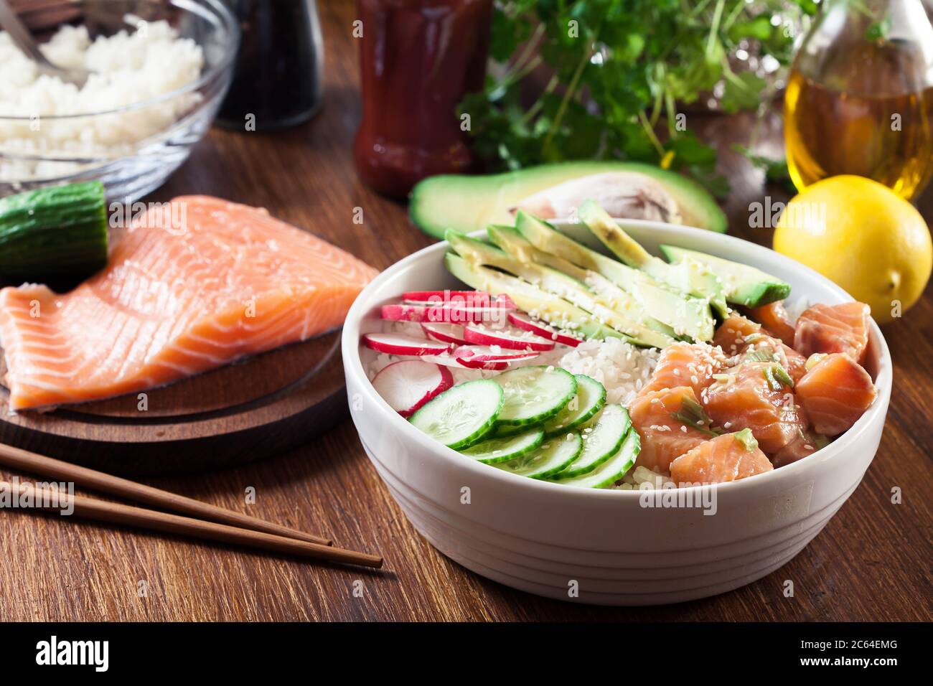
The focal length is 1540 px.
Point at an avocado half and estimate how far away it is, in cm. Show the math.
Pixel: (515, 186)
Endpoints: (411, 201), (711, 195)
Size in the image = sqrt((711 - 411)^2 + (201 - 195)^2) = 300 px
Real size ≈ 13.4 cm
Depth = focal length * real size / size in the image = 1540 * 13.4 / 300 = 68.8 cm
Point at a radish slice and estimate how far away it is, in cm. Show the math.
Pixel: (442, 313)
Endpoints: (381, 312), (507, 313)
Size in the image = sqrt((507 - 381)^2 + (313 - 312)^2) = 126 px
Real size ≈ 4.5 cm
Depth = focal length * real size / size in the image = 1540 * 4.5 / 126 = 55.0 cm
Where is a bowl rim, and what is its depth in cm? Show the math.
Pixel: (602, 492)
Endpoints: (344, 369), (889, 391)
Size in the image = sqrt((889 - 344)^2 + (391 - 369)^2) = 545 px
Real size ≈ 17.0 cm
Depth = focal length * real size / size in the image = 1540 * 17.0 / 545 = 48.0 cm
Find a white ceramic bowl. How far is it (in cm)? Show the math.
Pixel: (607, 520)
Endpoints: (372, 460), (850, 494)
Size in the image = sqrt((850 - 372)^2 + (494 - 460)^2) = 479 px
Real size ≈ 14.6 cm
Depth = focal length * real size / size in the image = 1540 * 14.6 / 479 = 46.9 cm
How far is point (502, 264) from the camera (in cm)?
57.2
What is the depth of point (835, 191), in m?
0.63
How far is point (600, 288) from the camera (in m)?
0.56
